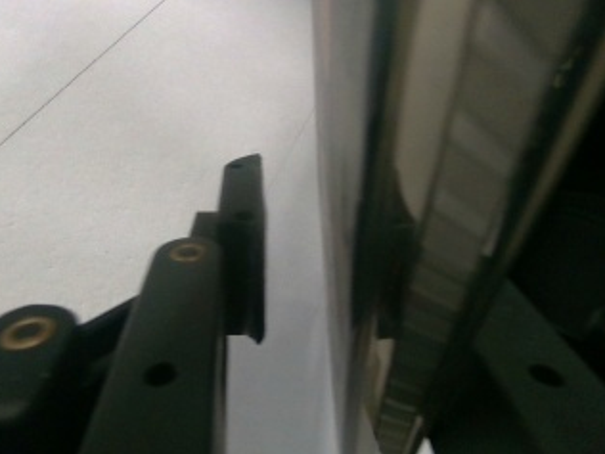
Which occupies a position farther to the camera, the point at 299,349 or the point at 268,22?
the point at 268,22

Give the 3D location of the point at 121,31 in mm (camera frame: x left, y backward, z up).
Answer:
(82, -182, 89)

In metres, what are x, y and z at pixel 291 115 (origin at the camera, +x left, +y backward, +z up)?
(0.005, -0.199, 0.053)

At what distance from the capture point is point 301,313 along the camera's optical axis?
157mm

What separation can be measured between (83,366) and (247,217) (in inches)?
1.65

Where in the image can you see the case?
(441, 190)

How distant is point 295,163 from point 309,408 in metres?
0.10

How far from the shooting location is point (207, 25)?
0.20 m

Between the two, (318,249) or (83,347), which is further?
(318,249)

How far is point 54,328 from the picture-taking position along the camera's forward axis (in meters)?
0.06

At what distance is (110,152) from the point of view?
15.5cm

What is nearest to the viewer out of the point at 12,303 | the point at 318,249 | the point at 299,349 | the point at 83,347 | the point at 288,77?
the point at 83,347

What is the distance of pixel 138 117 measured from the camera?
0.545 ft

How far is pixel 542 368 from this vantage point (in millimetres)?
57

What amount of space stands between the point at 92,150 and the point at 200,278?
0.359ft

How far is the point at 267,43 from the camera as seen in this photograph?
21.5 cm

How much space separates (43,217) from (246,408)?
3.71 inches

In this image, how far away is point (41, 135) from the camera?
147mm
